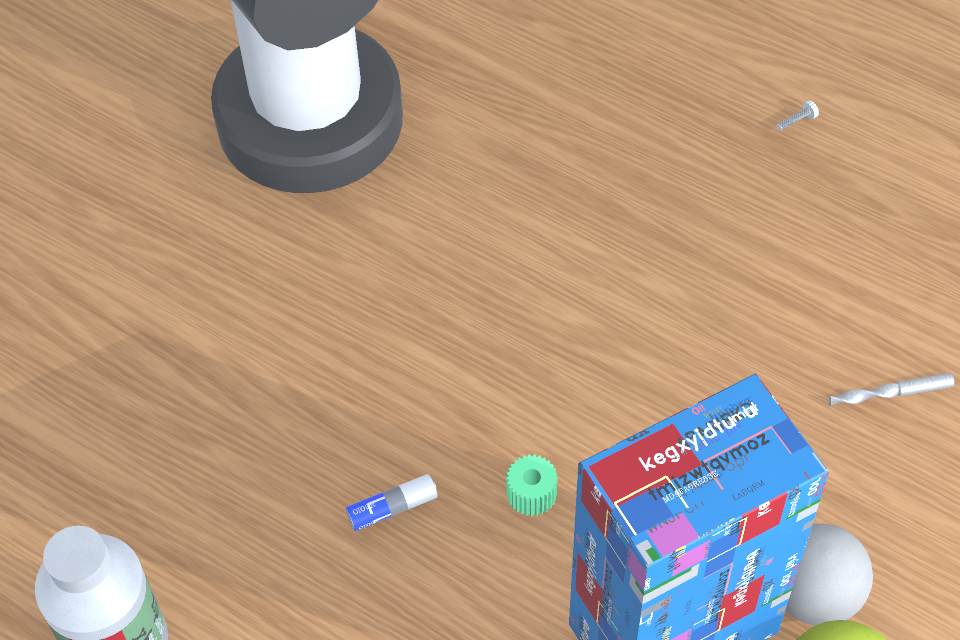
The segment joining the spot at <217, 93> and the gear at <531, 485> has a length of 33.1 centimeters.
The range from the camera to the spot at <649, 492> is 78.1 centimeters.
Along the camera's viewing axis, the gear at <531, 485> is 96.9 centimeters out.
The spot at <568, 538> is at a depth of 97.3 centimeters.
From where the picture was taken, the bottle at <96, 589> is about 85.9 centimeters away.
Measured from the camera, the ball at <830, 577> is 90.3 centimeters away.
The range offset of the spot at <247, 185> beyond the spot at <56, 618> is 24.2 centimeters.
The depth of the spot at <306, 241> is 108.5 centimeters.
